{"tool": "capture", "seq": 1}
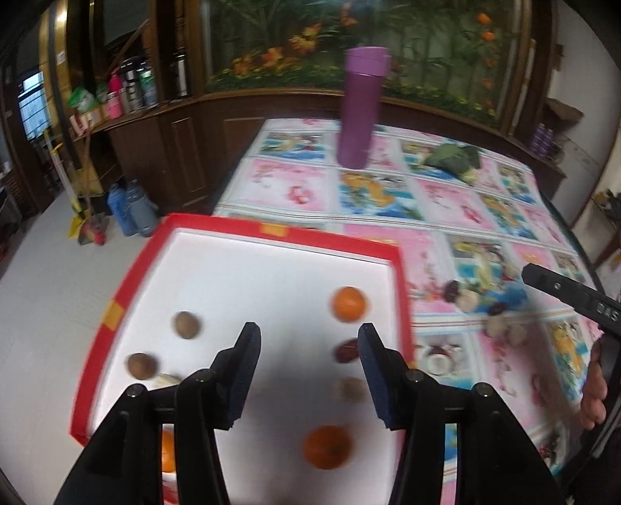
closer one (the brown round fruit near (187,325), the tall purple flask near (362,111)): the brown round fruit
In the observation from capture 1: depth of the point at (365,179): 39 centimetres
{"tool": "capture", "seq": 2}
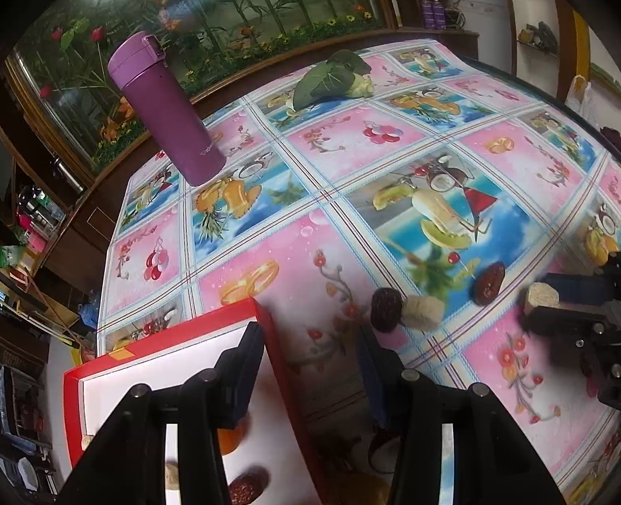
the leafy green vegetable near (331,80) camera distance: 30 centimetres
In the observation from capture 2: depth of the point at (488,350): 11 centimetres
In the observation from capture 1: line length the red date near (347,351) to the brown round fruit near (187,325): 13 centimetres
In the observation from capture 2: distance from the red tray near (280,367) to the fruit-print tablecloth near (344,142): 23 centimetres
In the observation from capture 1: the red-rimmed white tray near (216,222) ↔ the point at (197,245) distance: 3 centimetres
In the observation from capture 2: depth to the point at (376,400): 7 centimetres
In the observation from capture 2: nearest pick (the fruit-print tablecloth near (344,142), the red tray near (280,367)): the red tray
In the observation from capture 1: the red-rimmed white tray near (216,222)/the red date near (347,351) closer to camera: the red date
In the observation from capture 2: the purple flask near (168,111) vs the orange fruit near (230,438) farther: the purple flask
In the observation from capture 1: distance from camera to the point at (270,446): 13 centimetres
